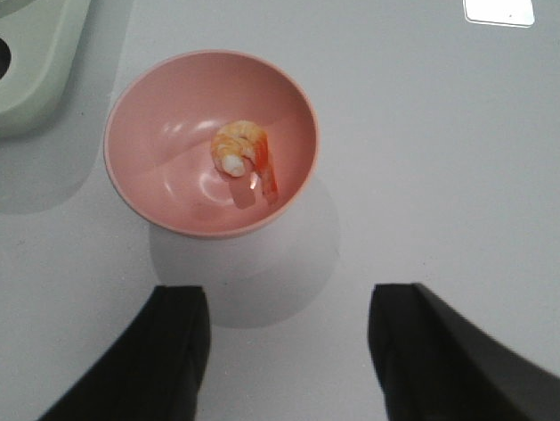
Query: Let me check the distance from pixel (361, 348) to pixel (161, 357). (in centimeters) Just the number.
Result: 22.8
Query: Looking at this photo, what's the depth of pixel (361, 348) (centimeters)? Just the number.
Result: 29.3
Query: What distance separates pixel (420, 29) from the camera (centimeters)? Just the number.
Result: 39.3
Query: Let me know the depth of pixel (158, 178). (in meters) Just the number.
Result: 0.307
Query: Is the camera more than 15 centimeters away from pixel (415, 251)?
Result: yes
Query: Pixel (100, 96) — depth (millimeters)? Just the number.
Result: 352
